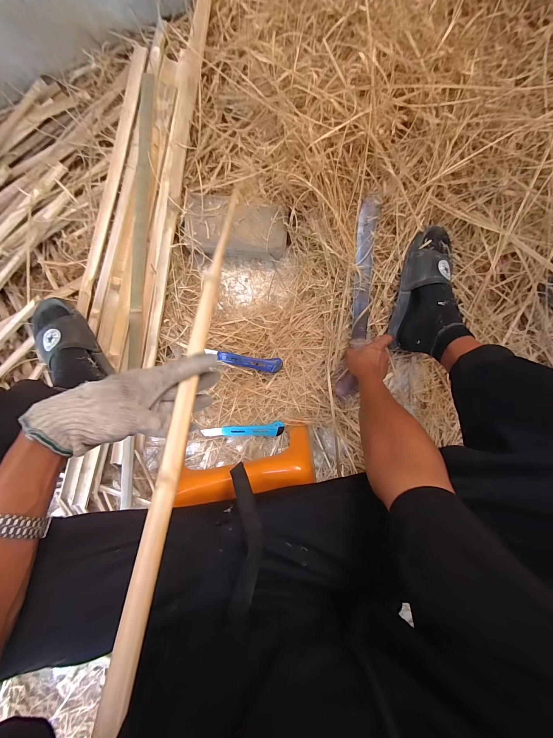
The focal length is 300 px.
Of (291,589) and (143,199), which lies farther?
(143,199)

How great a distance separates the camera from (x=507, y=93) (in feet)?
1.72

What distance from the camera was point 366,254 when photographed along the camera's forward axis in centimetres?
59.9

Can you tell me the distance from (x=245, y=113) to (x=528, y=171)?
1.845 ft

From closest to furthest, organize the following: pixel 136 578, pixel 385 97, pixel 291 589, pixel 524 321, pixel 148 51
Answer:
pixel 136 578 → pixel 291 589 → pixel 385 97 → pixel 148 51 → pixel 524 321

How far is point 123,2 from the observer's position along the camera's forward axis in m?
0.52

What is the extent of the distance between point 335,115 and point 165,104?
336 millimetres

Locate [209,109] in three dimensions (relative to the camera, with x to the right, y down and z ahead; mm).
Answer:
(-130, -503, 579)

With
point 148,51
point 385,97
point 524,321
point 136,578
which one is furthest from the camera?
point 524,321

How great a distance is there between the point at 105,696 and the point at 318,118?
75.5cm

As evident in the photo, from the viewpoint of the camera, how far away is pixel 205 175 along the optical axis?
61.3cm

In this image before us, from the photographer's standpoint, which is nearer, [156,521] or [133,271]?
[156,521]

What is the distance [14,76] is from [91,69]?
129 mm

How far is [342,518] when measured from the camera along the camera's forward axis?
35.4cm

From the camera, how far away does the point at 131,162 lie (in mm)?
599

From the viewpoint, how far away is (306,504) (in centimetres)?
38.0

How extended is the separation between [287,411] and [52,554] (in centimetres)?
47.5

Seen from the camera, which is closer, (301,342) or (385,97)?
(385,97)

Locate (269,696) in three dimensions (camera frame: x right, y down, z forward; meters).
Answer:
(-0.005, 0.235, 0.215)

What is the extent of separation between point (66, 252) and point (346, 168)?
1.924 feet

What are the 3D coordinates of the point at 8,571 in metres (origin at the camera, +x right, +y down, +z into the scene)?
(-0.219, 0.165, 0.244)

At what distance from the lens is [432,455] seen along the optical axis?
12.47 inches

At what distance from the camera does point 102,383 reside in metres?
0.31
